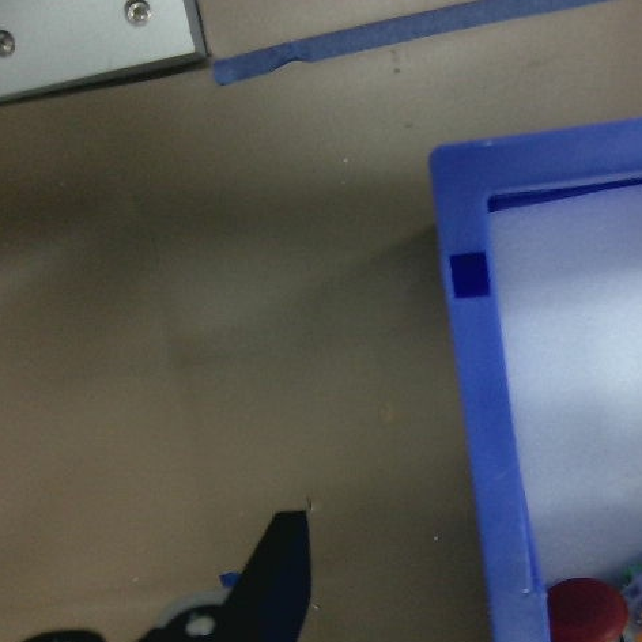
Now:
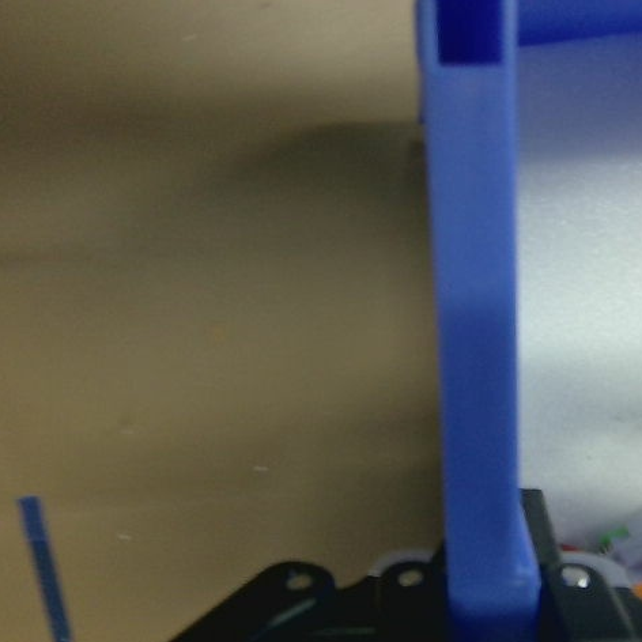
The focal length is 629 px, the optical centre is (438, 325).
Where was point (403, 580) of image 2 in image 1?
on the gripper
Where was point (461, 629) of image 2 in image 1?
moved
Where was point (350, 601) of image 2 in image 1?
on the gripper
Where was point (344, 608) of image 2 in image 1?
on the gripper
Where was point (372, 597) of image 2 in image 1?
on the gripper
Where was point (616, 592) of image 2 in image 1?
on the gripper
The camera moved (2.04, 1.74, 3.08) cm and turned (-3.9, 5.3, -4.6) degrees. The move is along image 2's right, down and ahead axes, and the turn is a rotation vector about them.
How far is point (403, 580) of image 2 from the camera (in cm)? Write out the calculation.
Same point in image 1: it moves with the camera, so can't triangulate
Depth ≈ 11.2 cm
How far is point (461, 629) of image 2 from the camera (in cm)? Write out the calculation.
Same point in image 1: it moved, so can't triangulate
Depth ≈ 10.4 cm
